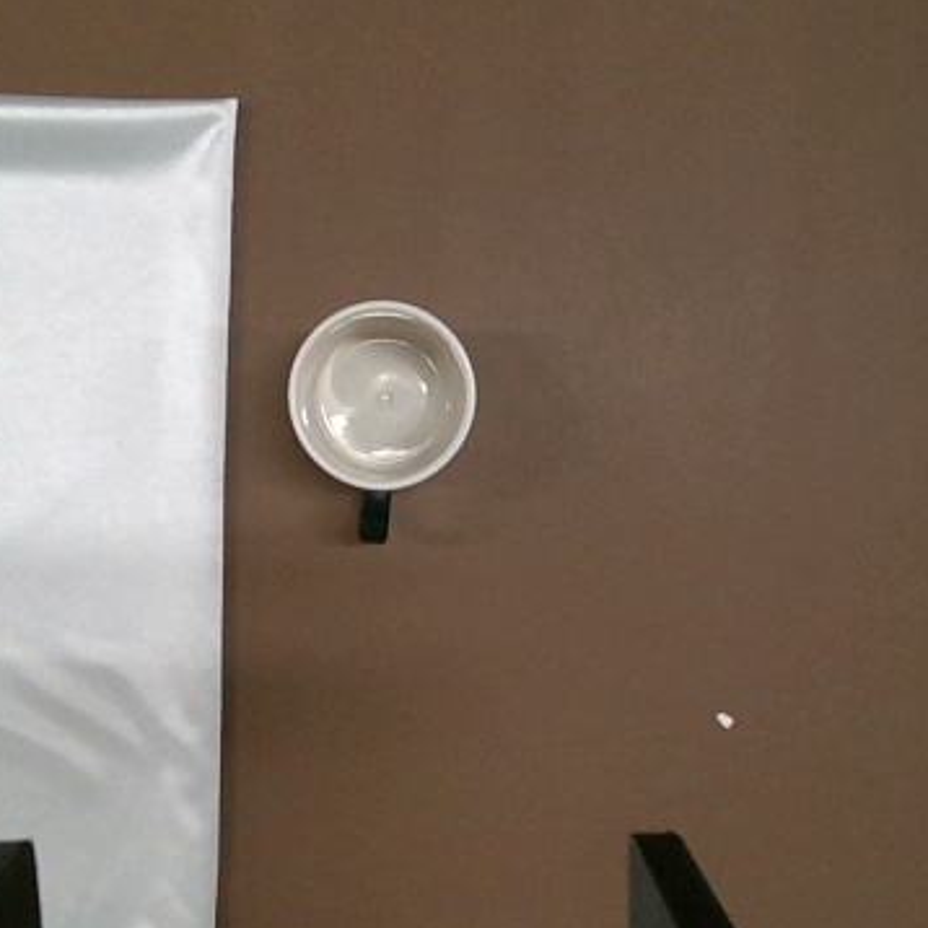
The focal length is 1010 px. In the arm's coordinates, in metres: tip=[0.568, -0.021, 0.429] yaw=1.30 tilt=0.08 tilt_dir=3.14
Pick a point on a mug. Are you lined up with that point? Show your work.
Mug: pixel (379, 395)
Going straight down, the gripper lands at: (393, 558)
Error right in the picture: about -0.006 m
Error up in the picture: about 0.096 m
Picture right, in the arm's axes = (cos(yaw), sin(yaw)) = (cos(1.30), sin(1.30)) = (0.267, 0.964)
Picture up, in the arm's axes = (-sin(yaw), cos(yaw)) = (-0.964, 0.267)
Move = error right * picture right + error up * picture up = -0.006 * (0.267, 0.964) + 0.096 * (-0.964, 0.267) = (-0.094, 0.020) m
Target = tip + move = (0.568, -0.021) + (-0.094, 0.020) = (0.474, -0.001) m
Length of the move = sqrt((-0.094)^2 + 0.020^2) = 0.096 m
Lined up (within 0.02 m)? 0.096 >= 0.02, so no
